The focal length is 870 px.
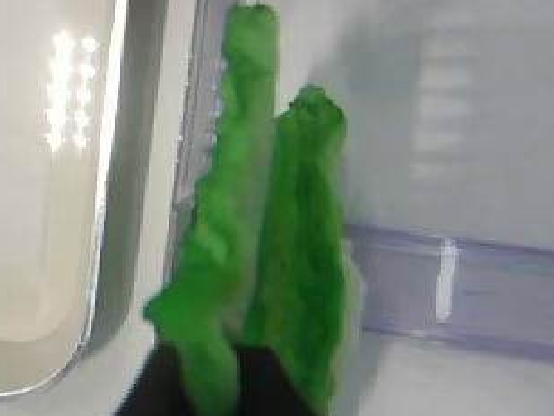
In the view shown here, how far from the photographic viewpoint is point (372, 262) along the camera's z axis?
271mm

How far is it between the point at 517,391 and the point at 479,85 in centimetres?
9.5

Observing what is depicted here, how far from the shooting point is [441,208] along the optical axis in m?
0.27

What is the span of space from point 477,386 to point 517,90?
3.60 inches

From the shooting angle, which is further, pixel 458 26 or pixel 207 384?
pixel 458 26

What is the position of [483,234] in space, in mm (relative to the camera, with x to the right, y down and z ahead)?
(62, 8, 269)

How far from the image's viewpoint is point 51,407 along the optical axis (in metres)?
0.28

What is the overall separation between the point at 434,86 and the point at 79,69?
0.11 m

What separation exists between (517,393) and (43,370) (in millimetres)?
147

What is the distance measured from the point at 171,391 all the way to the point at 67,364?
167 millimetres

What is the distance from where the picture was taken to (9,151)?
0.27 metres

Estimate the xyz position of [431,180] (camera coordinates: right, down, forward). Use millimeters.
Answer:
(46, -8, 267)

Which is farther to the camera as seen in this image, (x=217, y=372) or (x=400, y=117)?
(x=400, y=117)

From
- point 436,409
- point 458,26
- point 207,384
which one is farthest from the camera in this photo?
point 436,409

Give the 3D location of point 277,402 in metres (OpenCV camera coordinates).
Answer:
(0.000, 0.022, 0.100)

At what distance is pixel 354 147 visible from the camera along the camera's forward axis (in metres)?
0.27

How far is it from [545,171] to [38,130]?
0.15 m

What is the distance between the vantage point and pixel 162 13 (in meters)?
0.26

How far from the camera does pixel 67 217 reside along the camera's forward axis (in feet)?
0.89

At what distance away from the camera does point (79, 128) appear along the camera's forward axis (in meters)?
0.27

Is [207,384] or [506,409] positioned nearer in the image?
[207,384]

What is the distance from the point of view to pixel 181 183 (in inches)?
10.53

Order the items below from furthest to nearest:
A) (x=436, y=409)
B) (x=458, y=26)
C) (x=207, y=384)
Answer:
(x=436, y=409)
(x=458, y=26)
(x=207, y=384)
